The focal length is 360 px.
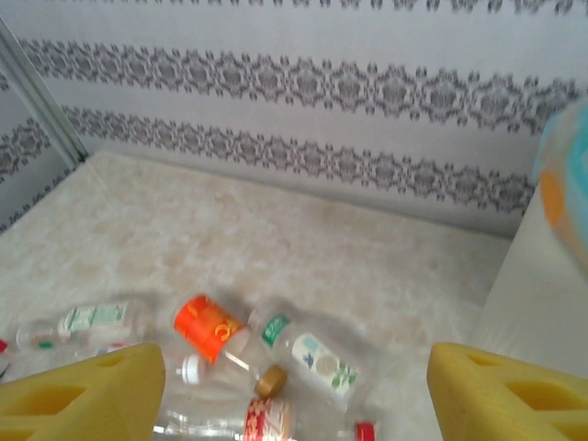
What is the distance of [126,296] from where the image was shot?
1.771ft

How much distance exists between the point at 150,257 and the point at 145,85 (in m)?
0.294

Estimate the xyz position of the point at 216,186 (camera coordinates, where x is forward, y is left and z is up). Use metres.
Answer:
(0.686, 0.148, 0.073)

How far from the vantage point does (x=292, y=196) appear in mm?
646

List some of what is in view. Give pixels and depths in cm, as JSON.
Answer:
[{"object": "orange-labelled bottle", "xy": [208, 325], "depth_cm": 43.0}]

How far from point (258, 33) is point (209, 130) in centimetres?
20.9

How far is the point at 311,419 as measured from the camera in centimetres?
40.5

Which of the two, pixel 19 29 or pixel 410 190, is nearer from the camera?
pixel 410 190

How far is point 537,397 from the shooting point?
71 millimetres

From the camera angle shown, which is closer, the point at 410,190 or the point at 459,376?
the point at 459,376

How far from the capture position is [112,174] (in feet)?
2.433

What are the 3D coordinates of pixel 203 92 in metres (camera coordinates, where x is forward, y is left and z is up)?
(0.580, 0.146, 0.213)

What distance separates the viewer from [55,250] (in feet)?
2.024

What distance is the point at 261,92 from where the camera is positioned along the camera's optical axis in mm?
540

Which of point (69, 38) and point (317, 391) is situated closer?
point (317, 391)

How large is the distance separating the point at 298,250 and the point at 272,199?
0.125m

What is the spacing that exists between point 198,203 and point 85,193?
9.67 inches

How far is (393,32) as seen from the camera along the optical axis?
41.2cm
